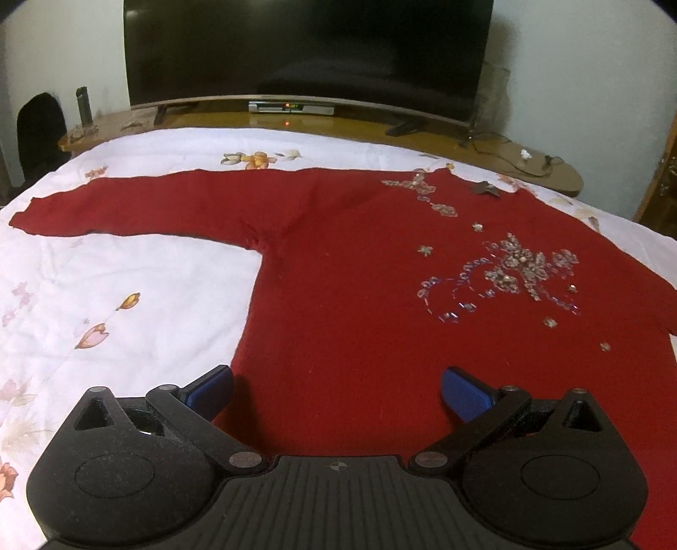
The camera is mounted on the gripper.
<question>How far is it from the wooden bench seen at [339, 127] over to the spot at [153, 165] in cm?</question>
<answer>Approximately 56.7cm.</answer>
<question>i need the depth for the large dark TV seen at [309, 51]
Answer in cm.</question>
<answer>Approximately 68.5cm.</answer>
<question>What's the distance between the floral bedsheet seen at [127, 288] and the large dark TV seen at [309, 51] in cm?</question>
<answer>Approximately 82.4cm.</answer>
